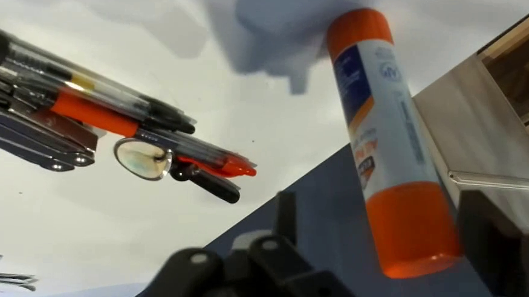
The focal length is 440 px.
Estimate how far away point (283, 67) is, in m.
0.20
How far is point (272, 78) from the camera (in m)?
0.20
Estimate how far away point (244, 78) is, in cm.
20.2
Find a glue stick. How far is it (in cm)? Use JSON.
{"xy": [390, 119], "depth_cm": 15.1}
